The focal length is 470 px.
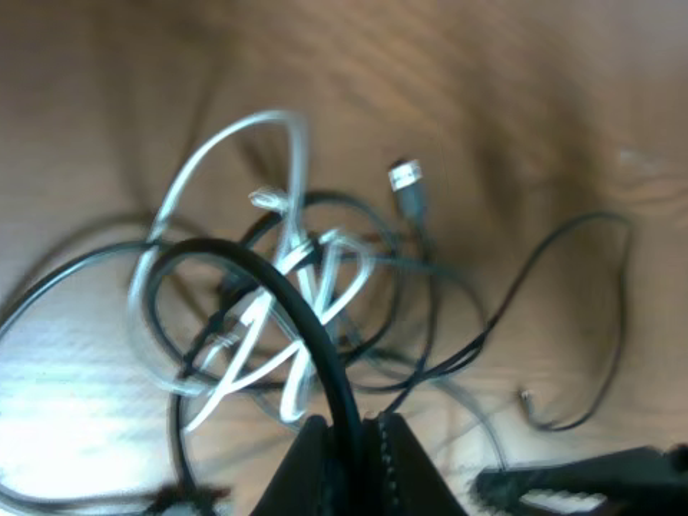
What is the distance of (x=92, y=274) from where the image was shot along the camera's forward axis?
19.2 cm

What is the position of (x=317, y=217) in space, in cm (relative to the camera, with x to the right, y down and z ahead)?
(-1.4, -2.1, 24.6)

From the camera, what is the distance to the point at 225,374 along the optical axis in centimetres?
23.5

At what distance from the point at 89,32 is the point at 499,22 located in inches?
9.24

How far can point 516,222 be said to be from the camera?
0.341 m

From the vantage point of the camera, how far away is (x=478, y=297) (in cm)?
33.4

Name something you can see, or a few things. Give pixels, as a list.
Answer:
- black cable [316,337]

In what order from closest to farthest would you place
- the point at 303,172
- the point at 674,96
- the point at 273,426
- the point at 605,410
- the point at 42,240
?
1. the point at 42,240
2. the point at 303,172
3. the point at 273,426
4. the point at 674,96
5. the point at 605,410

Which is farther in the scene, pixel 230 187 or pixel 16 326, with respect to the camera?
pixel 230 187

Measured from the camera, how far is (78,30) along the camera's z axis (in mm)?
173

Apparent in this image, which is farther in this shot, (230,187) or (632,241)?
(632,241)

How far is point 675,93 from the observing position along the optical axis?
0.435m

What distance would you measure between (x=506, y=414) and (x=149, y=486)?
0.928 ft

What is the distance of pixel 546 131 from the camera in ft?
1.109

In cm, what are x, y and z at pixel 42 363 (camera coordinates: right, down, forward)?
(-12.2, 4.3, 18.8)

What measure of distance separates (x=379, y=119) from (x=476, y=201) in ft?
0.321

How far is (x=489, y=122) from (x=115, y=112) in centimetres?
22.3

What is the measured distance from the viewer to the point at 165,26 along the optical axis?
0.188 m
